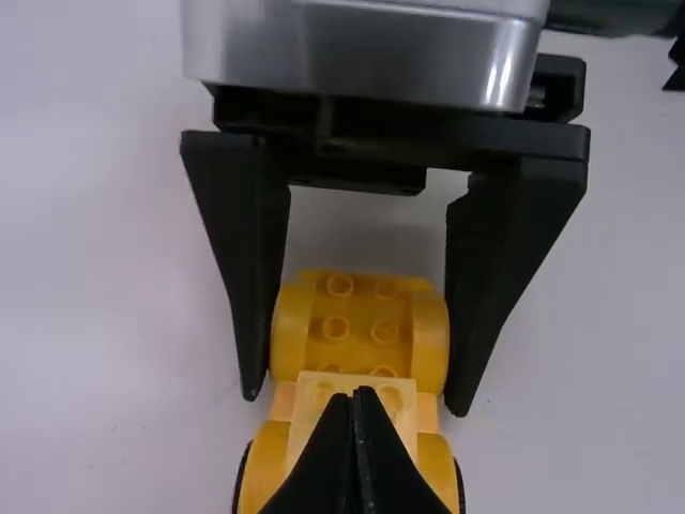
Please compare the surface at <37, 347> and the surface at <168, 107> and say which is nearer to the camera. Answer in a sentence. -> The surface at <37, 347> is the nearer one.
distance from camera to the surface at <109, 212>? No need to be exact. Tell me briefly. -> Around 19 cm.
the depth at the surface at <380, 442>? No need to be exact. Tell me briefly. -> 7 cm.
Report the depth value at the surface at <379, 38>. No need to be exact. Tell me briefly. -> About 7 cm from the camera.
Give me the depth of the surface at <162, 43>. No need to be exact. Answer in a sentence. -> The depth is 26 cm.
